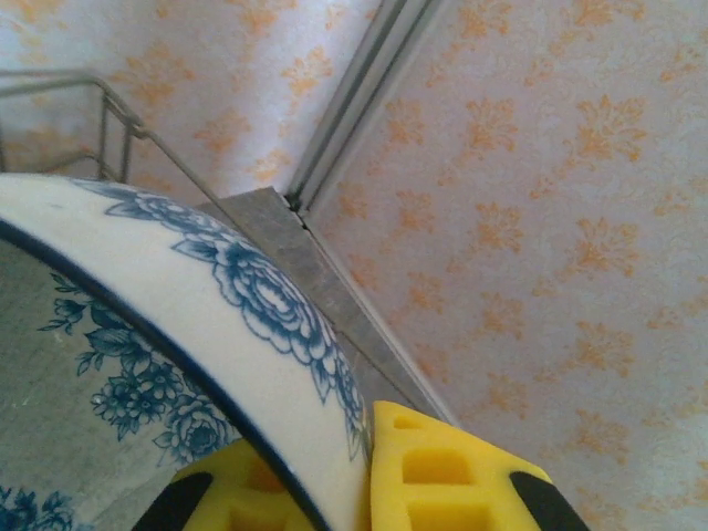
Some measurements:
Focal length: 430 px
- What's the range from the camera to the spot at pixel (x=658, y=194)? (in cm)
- Roughly 31.6 cm from the viewpoint.
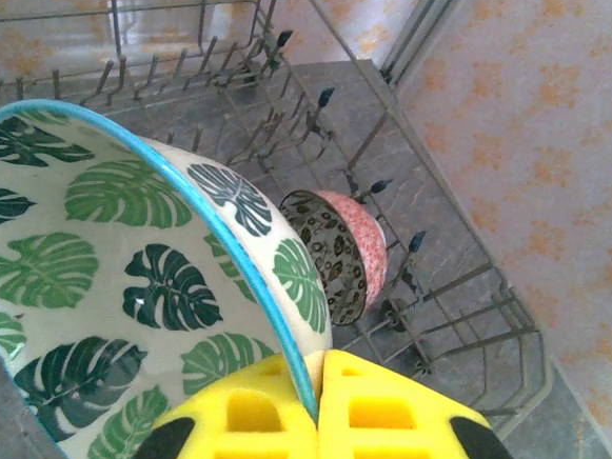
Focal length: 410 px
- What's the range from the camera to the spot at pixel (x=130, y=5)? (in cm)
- Roughly 40.3 cm from the viewpoint.
